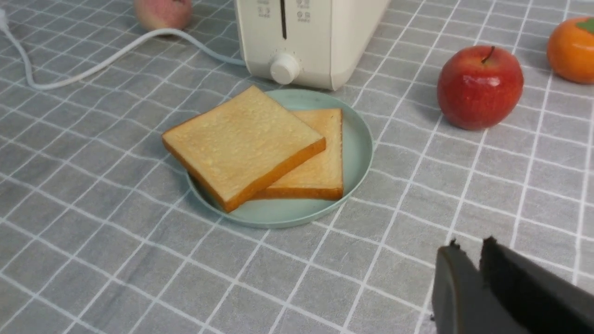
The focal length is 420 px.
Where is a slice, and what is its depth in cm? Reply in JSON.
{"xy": [244, 143], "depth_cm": 39.9}
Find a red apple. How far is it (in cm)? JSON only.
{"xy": [481, 75], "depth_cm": 39.6}
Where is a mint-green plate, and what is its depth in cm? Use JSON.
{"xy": [262, 214], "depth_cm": 38.3}
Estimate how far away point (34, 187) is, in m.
0.43
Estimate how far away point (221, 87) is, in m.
0.52
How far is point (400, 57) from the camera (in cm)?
54.4
